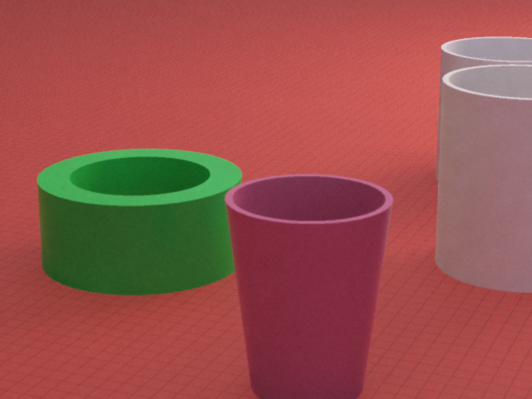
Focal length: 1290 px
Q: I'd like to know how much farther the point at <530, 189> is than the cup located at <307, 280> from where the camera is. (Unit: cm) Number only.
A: 13.6
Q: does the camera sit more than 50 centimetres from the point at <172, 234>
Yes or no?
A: yes
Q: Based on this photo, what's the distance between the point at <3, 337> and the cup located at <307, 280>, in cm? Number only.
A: 17.4
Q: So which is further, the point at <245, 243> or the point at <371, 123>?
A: point at <371, 123>
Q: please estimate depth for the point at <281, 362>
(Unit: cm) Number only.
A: 52.6
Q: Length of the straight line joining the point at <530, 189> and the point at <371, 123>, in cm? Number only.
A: 37.0
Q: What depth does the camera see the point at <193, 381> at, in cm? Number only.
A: 55.9
